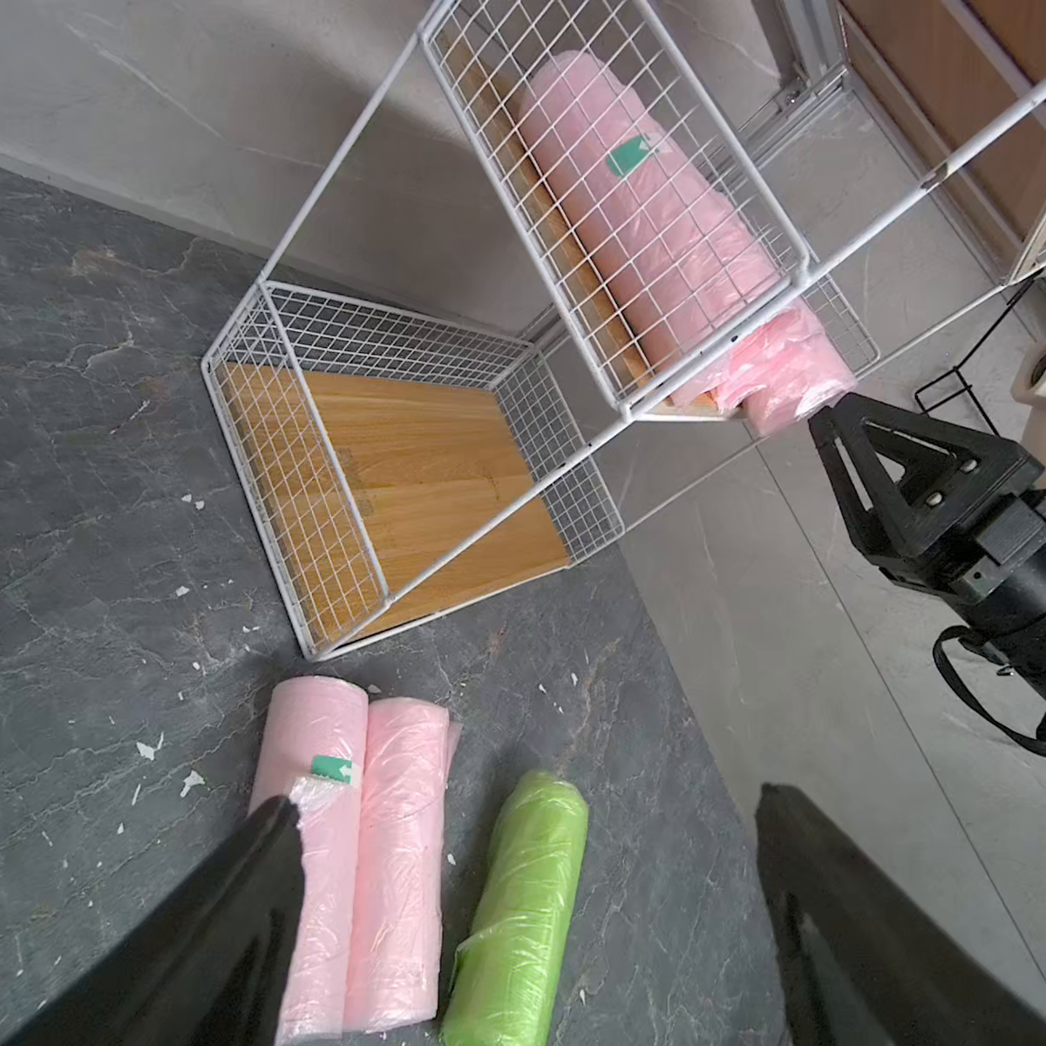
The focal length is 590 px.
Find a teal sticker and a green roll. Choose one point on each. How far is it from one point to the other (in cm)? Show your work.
Teal sticker: pixel (631, 154), depth ≈ 23.0 cm
Green roll: pixel (509, 961), depth ≈ 30.0 cm
Difference in the image plane ≈ 35.2 cm
Depth difference = 30.0 − 23.0 = 7.0 cm
Total distance = √(difference in the image plane² + depth difference²) = √(35.2² + 7.0²) = 35.9 cm
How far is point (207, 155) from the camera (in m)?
0.424
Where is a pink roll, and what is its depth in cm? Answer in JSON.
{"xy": [317, 709], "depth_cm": 28.8}
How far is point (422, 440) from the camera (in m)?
0.502
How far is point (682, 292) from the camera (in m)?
0.216
